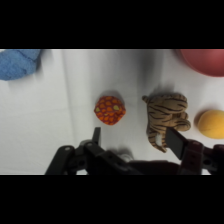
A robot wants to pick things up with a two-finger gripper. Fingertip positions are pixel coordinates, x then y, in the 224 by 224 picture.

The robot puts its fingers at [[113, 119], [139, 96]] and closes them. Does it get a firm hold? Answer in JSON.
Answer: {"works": false, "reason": "finger_hits_object"}

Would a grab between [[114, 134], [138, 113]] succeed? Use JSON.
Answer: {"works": false, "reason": "misses"}

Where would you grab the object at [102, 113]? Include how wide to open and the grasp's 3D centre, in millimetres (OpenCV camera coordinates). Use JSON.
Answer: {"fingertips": [[93, 102], [128, 113]], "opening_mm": 90, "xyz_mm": [-3, -13, 296]}

